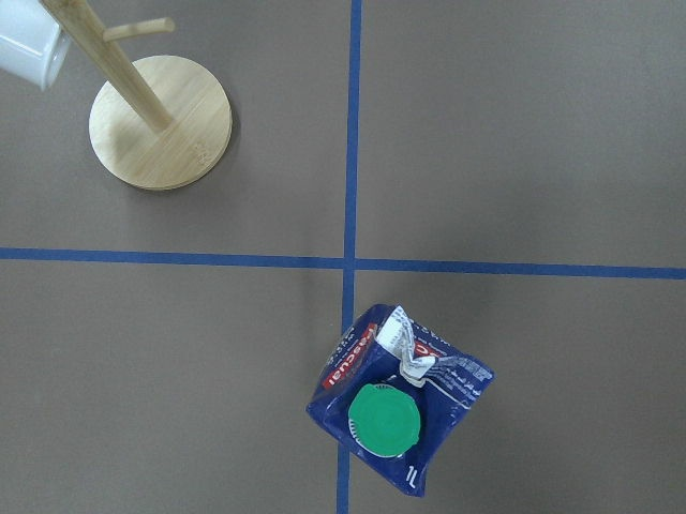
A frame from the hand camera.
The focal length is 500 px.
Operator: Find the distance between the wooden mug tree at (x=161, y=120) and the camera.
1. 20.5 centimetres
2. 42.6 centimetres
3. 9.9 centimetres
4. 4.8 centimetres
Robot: 2
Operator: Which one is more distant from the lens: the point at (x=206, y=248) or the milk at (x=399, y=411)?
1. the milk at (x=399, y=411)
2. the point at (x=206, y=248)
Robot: 2
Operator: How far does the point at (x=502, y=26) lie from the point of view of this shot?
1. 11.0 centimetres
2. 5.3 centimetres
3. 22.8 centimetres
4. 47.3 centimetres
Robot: 4
